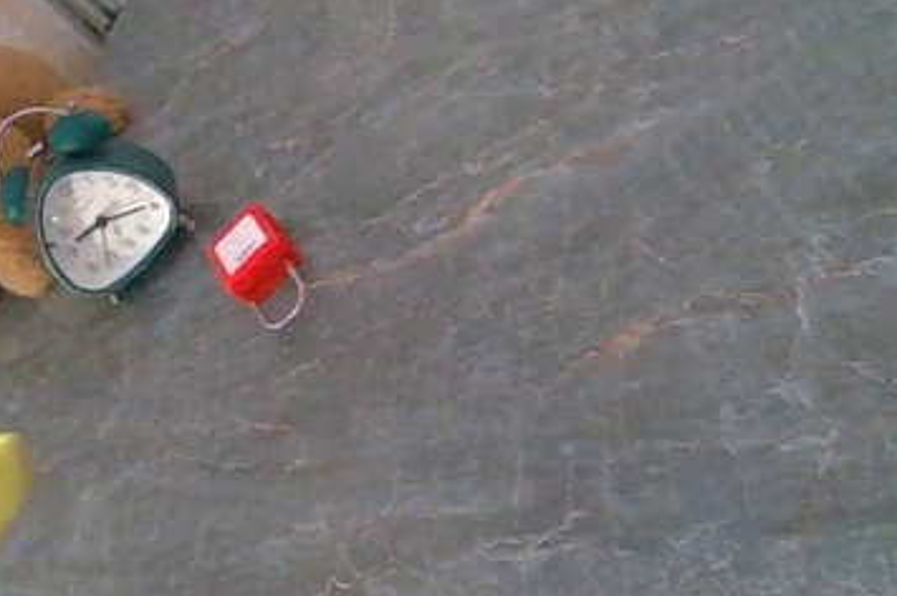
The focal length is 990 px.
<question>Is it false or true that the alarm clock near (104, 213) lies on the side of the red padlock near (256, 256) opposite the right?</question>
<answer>true</answer>
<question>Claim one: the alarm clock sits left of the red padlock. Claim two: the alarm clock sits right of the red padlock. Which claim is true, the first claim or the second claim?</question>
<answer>the first claim</answer>
